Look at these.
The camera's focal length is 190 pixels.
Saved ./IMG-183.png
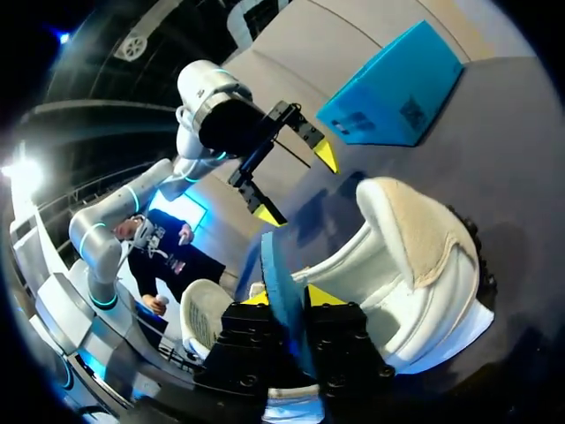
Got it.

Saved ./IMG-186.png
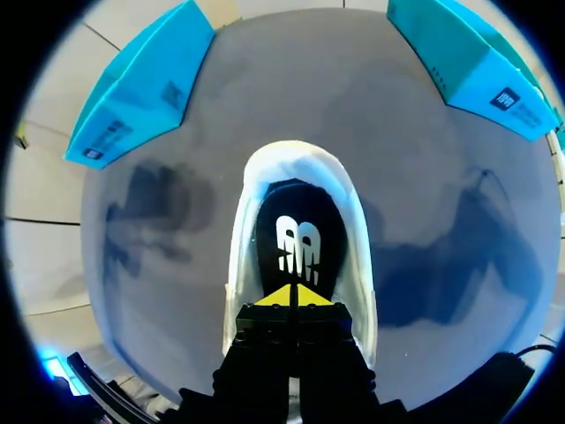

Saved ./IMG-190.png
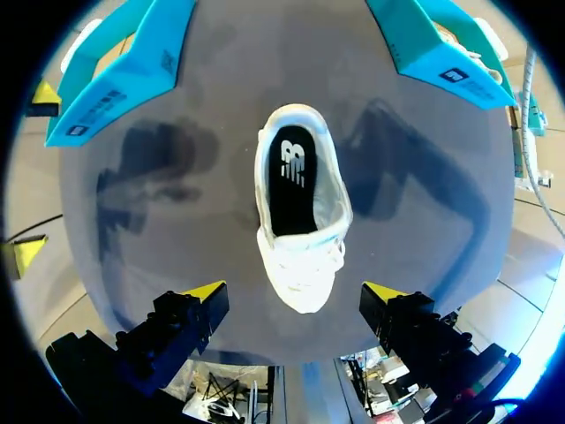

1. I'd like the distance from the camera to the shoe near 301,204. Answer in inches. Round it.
In this image, the depth of the shoe near 301,204 is roughly 9 inches.
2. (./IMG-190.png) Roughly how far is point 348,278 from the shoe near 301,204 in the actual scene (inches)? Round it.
The distance separating point 348,278 and the shoe near 301,204 is roughly 7 inches.
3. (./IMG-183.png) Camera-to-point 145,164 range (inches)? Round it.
Judging by eye, point 145,164 is 155 inches from the camera.
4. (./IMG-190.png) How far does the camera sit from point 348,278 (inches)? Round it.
The distance from the camera to point 348,278 is 12 inches.
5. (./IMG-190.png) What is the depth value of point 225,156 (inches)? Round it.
Along the camera's viewing axis, point 225,156 is 10 inches out.
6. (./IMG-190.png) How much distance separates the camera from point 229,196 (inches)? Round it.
Judging by eye, point 229,196 is 11 inches from the camera.
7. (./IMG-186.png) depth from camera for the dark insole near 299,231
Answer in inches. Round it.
From where the picture was taken, the dark insole near 299,231 is about 5 inches away.
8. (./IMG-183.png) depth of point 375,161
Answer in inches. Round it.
The depth at point 375,161 is 13 inches.
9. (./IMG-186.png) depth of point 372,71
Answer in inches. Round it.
Looking through the camera, point 372,71 is about 7 inches away.
